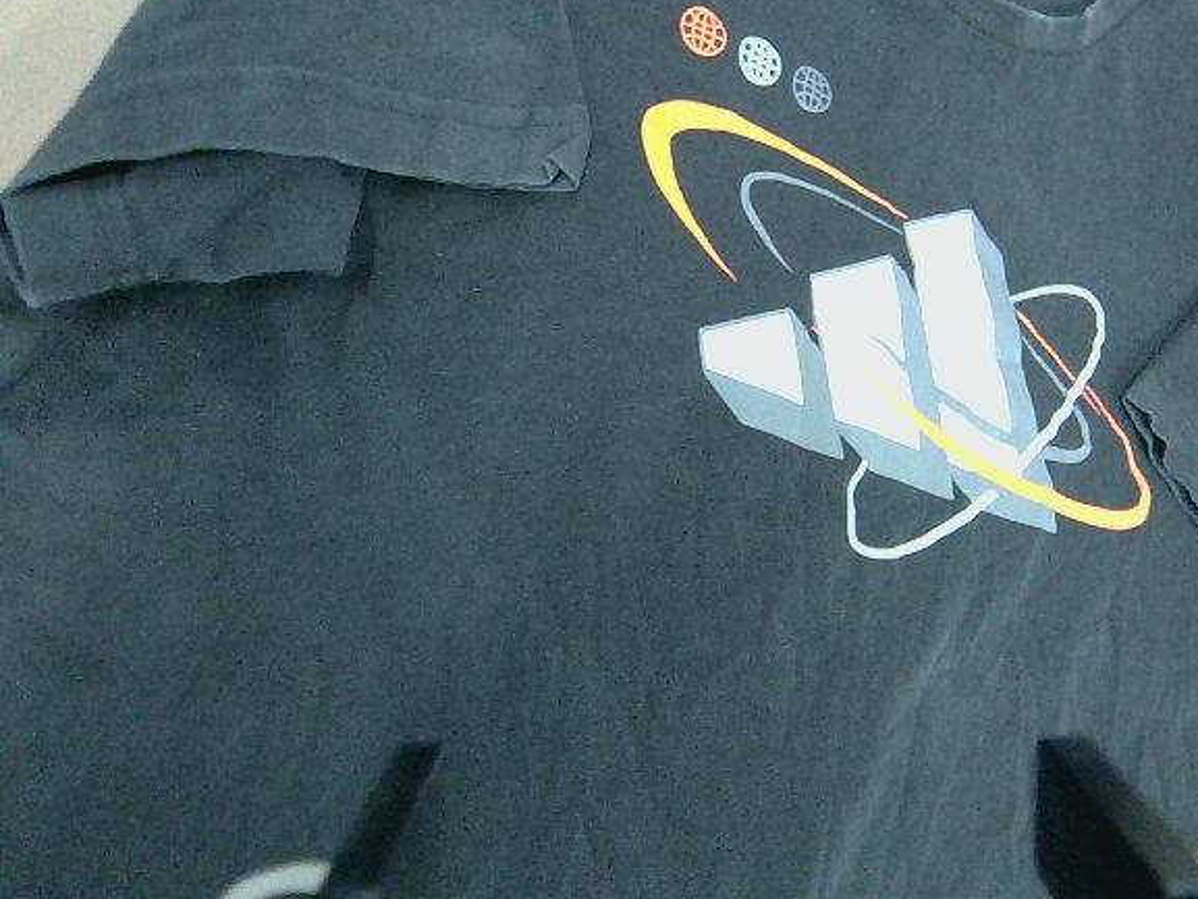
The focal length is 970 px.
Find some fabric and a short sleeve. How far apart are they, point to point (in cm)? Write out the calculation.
Fabric: at (713, 488), depth ≈ 29.5 cm
Short sleeve: at (312, 48), depth ≈ 23.7 cm
Difference across the image ≈ 15.2 cm
Depth difference = 29.5 − 23.7 = 5.8 cm
Distance = √(difference across the image² + depth difference²) = √(15.2² + 5.8²) = 16.3 cm
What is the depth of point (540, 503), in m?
0.268
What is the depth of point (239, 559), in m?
0.230
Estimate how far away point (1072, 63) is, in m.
0.409
